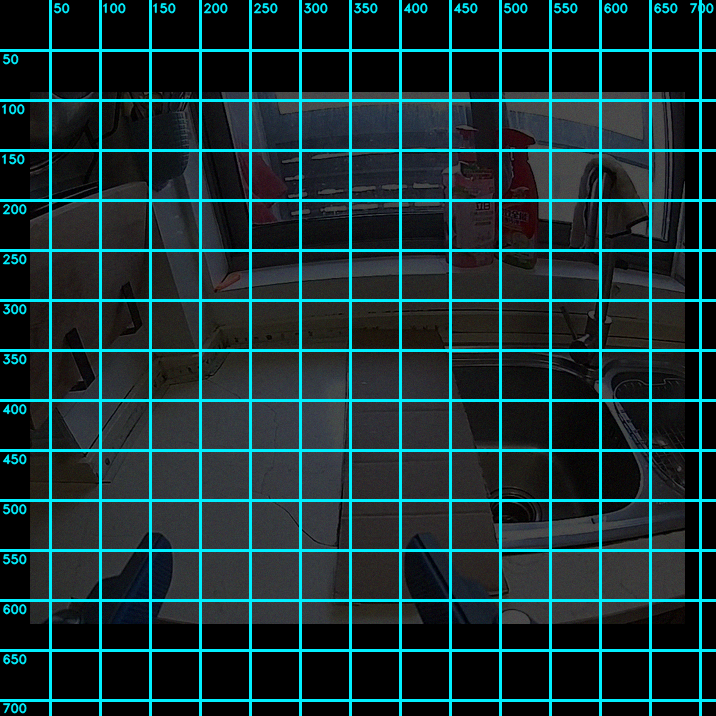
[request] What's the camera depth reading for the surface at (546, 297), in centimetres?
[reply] 73.3
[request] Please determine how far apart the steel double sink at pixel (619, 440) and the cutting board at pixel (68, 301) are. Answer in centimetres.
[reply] 77.5
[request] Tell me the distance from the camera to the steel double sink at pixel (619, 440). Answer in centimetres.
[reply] 53.3
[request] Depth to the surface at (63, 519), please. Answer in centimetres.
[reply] 40.5
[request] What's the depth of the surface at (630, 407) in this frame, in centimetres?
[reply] 60.3
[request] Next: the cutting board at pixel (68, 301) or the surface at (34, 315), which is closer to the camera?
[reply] surface at (34, 315)
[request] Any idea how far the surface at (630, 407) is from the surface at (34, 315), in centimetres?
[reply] 86.8
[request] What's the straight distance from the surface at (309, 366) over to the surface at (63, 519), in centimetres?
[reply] 45.8
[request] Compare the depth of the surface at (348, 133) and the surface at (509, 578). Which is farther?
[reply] surface at (348, 133)
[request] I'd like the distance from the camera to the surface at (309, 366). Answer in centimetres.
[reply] 68.3
